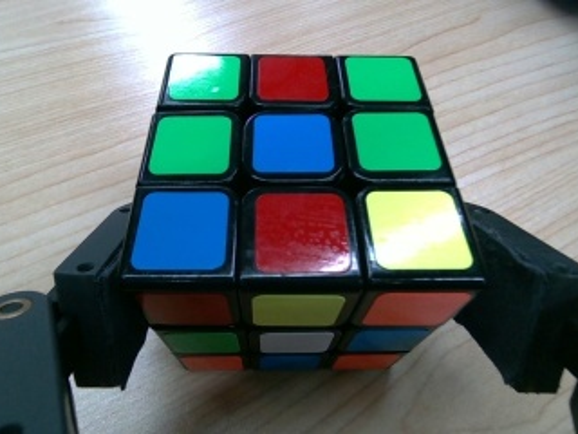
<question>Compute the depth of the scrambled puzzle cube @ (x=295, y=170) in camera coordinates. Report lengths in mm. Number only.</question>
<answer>66</answer>
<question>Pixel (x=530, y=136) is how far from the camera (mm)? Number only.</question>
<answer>157</answer>
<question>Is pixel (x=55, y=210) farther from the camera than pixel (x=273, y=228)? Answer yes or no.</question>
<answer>Yes.</answer>
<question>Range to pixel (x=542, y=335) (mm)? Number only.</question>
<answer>68</answer>
